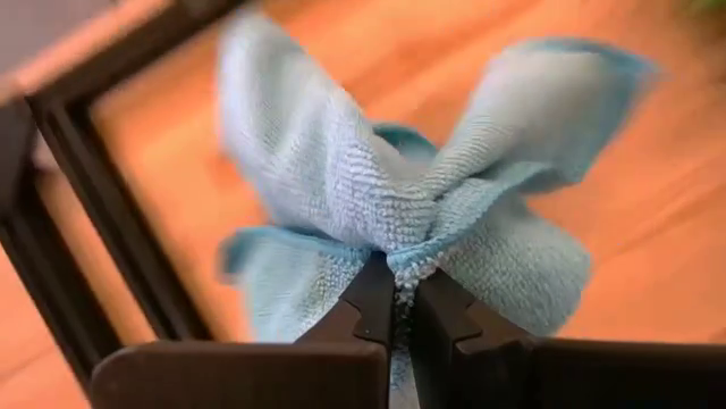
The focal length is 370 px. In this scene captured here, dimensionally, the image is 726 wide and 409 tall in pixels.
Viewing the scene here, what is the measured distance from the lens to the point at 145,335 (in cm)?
22.7

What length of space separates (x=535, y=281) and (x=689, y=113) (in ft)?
0.651

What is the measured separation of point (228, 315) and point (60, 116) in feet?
0.521

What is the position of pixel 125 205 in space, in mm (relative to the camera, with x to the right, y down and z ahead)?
(-150, -2, 228)

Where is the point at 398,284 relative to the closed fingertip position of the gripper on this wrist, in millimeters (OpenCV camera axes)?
(-2, -1, -22)

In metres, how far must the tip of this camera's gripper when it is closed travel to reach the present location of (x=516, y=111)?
0.061

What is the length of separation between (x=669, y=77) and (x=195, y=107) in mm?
288

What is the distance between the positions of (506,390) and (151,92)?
0.861ft

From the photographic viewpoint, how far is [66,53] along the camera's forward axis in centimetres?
22.2

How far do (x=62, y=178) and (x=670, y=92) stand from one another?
371mm

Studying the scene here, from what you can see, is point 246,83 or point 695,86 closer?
point 246,83

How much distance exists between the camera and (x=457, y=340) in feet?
0.197

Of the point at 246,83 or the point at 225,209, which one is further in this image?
the point at 225,209

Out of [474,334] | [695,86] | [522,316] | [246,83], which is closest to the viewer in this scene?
[474,334]

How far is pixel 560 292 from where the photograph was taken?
101 mm

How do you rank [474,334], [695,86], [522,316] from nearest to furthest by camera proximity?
1. [474,334]
2. [522,316]
3. [695,86]

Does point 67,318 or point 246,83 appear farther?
point 67,318

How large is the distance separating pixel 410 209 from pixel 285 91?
0.062 m

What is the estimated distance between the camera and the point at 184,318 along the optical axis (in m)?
0.224

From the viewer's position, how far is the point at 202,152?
23.2 centimetres

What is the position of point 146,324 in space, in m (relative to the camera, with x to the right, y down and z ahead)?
(-0.136, 0.072, 0.226)

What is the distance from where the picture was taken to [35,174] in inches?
8.88

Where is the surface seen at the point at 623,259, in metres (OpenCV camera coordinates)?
(0.154, 0.031, 0.217)

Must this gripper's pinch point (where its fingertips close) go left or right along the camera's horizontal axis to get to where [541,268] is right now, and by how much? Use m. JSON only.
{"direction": "right", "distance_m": 0.039}

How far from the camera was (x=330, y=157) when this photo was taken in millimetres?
105

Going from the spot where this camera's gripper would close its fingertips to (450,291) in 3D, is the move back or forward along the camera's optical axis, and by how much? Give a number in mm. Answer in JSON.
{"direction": "back", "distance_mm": 31}

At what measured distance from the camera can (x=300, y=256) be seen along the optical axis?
0.377 feet
